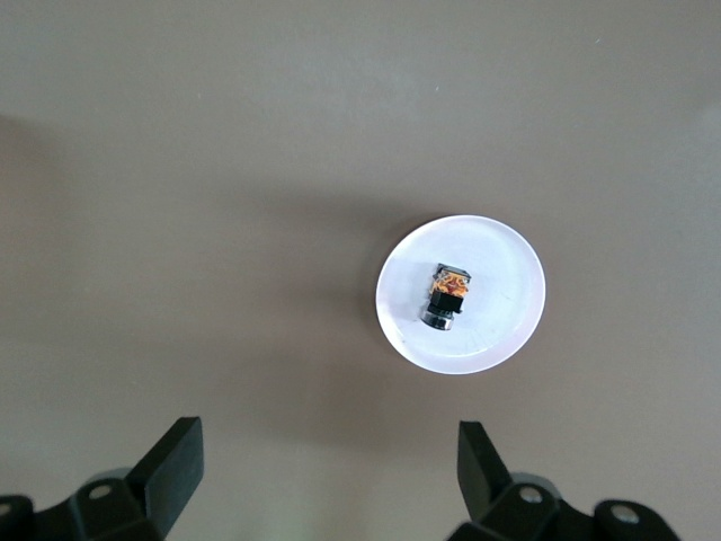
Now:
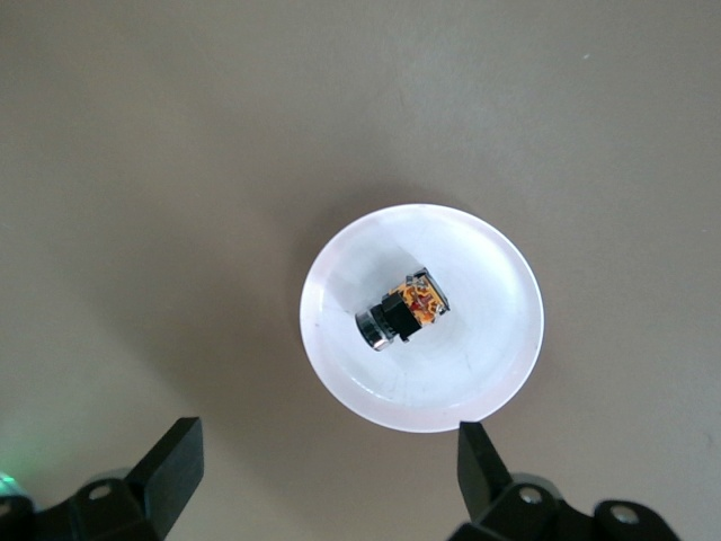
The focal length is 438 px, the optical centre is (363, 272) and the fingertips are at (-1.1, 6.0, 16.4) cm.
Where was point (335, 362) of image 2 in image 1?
[429, 354]
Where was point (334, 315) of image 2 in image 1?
[408, 328]
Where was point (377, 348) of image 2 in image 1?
[448, 328]
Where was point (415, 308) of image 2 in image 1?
[452, 291]
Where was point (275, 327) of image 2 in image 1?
[380, 361]
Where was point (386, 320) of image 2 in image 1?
[441, 309]
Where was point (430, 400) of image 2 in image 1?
[502, 334]
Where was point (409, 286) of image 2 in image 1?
[439, 281]
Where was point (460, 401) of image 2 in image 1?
[518, 323]
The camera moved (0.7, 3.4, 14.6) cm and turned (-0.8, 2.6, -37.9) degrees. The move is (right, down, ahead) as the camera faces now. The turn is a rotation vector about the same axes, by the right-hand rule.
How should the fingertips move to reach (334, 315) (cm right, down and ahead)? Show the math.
Match in image 1: (408, 328)
Lens distortion: small
Without the rotation = (408, 328) rotated by (0.8, -2.6, 37.9) degrees = (348, 332)
Parallax in y = 332 − 315 = 17 px
Pixels from centre = 332 − 272 = 60 px
Depth = (focal length × move down − pixels from centre × move ahead) / parallax = (438 × 3.4 − 60 × 14.6) / 17 = (1489.2 − 876) / 17 = 613.2 / 17 = 36.1 cm
Right of the camera = (x − centre x) × depth / focal length = (334 − 363) × 36.1 / 438 = -2.4 cm
Down from the camera = (y − centre y) × depth / focal length = (315 − 272) × 36.1 / 438 = 3.5 cm
From the fingertips = (right, down, depth) − fingertips = (-2.4, 3.5, 36.1) − (-1.1, 6.0, 16.4) = (-1.3, -2.5, 19.7) cm
Between the fingers? no
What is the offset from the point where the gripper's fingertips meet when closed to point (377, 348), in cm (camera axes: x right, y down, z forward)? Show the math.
Match in image 1: (448, 328)
Lens distortion: small
Without the rotation = (448, 328) rotated by (0.8, -2.6, 37.9) degrees = (379, 356)
Parallax in y = 356 − 348 = 8 px, too small to triangulate
Depth by eye ≈ 33.1 cm
Right of the camera = (x − centre x) × depth / focal length = (377 − 363) × 33.1 / 438 = 1.1 cm
Down from the camera = (y − centre y) × depth / focal length = (348 − 272) × 33.1 / 438 = 5.7 cm
From the fingertips = (right, down, depth) − fingertips = (1.1, 5.7, 33.1) − (-1.1, 6.0, 16.4) = (2.2, -0.3, 16.7) cm
Between the fingers? no
